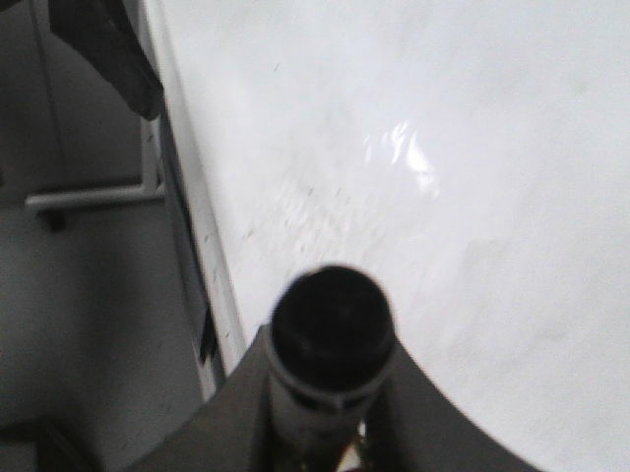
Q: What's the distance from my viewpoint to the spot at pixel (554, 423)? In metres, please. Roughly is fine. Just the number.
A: 0.23
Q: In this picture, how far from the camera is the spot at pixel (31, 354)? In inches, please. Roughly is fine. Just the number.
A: 44
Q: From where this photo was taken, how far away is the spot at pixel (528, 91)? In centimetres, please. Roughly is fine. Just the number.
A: 28
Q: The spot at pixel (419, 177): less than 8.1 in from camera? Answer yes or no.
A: no
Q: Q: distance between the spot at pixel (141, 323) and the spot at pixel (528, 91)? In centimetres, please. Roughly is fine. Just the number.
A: 106
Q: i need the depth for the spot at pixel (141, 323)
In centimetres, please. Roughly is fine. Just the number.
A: 114
